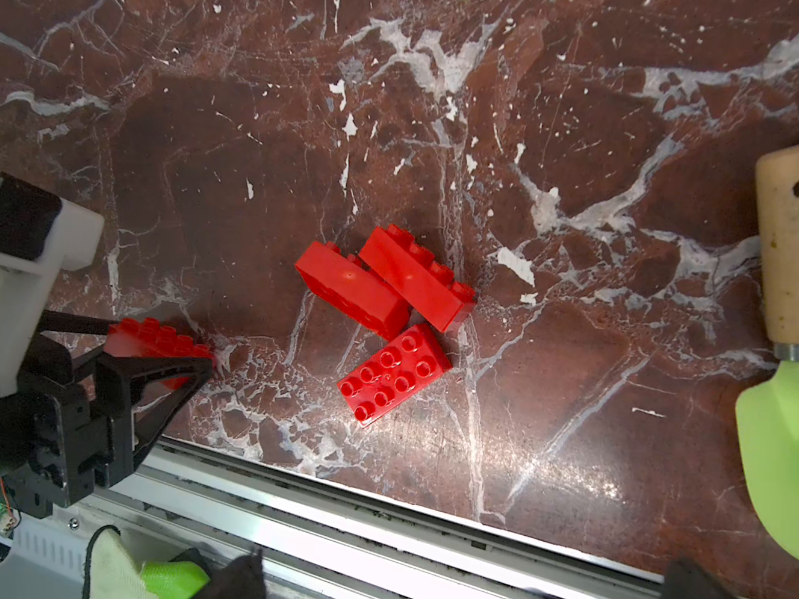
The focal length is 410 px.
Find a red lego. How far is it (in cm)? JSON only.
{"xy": [409, 364], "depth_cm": 23.8}
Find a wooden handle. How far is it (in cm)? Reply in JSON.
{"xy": [791, 171], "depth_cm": 16.6}
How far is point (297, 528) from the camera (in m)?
0.292
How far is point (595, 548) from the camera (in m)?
0.237
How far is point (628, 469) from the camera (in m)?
0.228
